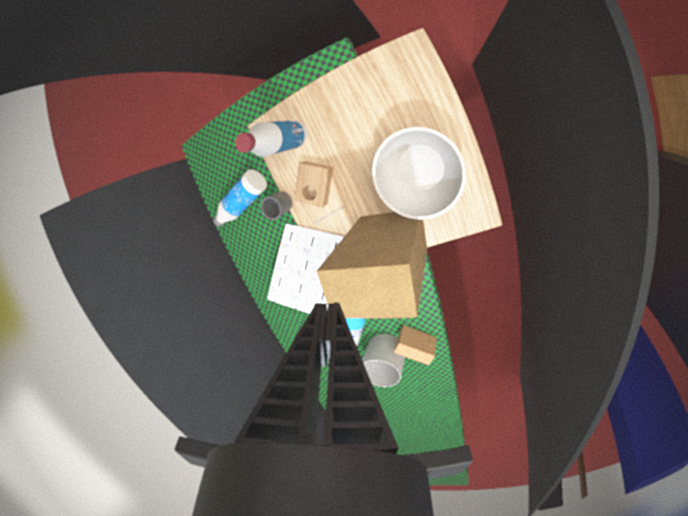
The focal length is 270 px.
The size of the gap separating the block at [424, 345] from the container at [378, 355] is 13 millimetres.
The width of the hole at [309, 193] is 31 millimetres.
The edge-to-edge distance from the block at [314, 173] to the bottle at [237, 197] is 78 millimetres.
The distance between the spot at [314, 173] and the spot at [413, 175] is 185 millimetres.
